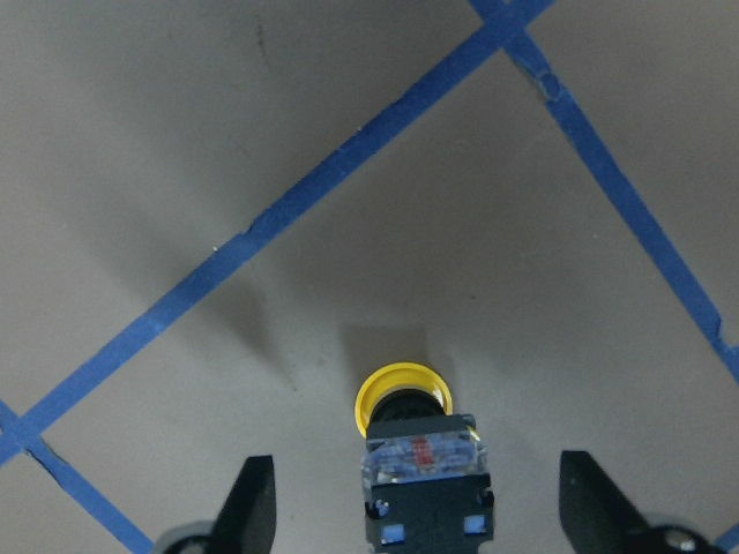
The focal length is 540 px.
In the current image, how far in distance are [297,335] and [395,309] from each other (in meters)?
0.040

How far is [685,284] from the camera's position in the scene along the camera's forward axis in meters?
0.213

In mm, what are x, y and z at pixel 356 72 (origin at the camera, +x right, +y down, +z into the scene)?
(-6, -74, 190)

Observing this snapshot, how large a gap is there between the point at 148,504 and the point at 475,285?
16.0cm

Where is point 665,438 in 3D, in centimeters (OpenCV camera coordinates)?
(12.4, 6.8, 22.7)

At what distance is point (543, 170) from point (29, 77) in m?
0.186

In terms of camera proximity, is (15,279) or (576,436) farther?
(576,436)

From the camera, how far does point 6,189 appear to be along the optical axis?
0.192 meters

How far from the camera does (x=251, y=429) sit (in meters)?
0.216

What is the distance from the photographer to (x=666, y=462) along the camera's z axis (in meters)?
0.229

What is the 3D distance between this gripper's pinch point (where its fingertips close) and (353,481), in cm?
7.1

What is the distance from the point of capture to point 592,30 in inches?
7.56

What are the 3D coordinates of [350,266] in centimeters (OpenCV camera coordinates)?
(-0.8, -0.5, 20.4)

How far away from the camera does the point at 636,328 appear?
216 millimetres

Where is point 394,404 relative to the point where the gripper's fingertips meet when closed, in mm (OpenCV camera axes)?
(-5, -11, 36)

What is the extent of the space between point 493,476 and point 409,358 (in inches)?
2.54

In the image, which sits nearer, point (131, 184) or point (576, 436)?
point (131, 184)

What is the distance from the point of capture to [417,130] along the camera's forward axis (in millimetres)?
195

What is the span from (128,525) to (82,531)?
0.019m

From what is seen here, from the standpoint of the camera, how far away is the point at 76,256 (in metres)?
0.198

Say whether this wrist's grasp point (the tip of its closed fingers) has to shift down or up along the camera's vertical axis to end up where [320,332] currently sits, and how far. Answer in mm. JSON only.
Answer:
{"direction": "up", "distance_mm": 36}

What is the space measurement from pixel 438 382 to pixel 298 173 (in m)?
0.097

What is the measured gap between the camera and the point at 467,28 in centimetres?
18.9

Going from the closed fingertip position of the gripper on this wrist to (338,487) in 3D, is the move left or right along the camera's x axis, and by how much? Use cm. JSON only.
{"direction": "left", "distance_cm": 2.7}

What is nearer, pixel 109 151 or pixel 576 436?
pixel 109 151
